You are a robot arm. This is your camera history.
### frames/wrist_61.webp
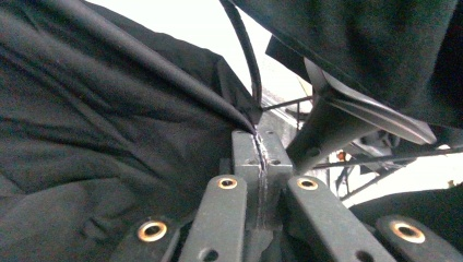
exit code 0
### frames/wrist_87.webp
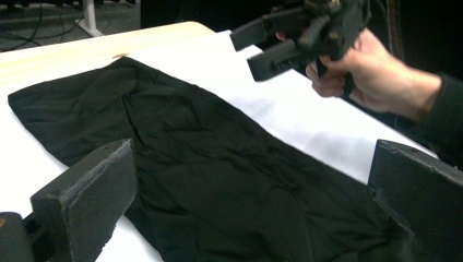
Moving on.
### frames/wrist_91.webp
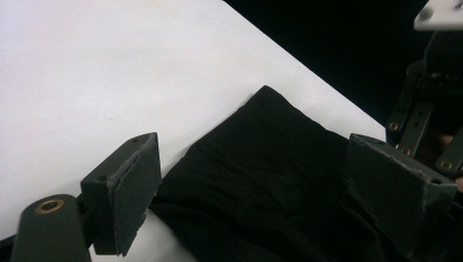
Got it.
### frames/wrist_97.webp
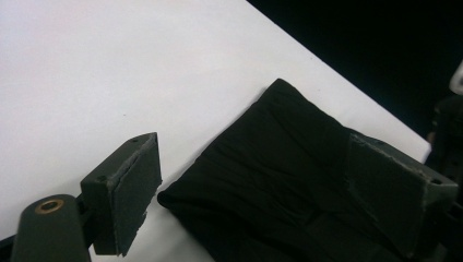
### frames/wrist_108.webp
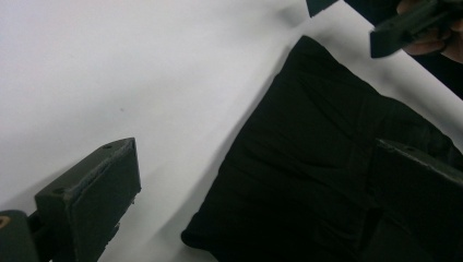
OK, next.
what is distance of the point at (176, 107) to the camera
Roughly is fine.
139 mm

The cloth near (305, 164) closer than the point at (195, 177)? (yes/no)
no

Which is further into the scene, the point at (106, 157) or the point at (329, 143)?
the point at (329, 143)

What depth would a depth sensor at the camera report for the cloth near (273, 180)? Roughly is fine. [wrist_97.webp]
176 mm

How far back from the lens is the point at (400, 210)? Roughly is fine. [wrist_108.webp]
74 mm

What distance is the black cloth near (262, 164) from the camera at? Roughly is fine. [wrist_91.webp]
196 mm

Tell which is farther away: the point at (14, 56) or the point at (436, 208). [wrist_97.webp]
the point at (14, 56)

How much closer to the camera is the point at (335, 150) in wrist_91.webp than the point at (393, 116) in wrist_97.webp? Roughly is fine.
148 mm

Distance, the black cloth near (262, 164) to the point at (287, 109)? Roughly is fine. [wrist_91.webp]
94 mm

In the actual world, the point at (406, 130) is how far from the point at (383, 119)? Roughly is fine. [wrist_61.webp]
63 mm

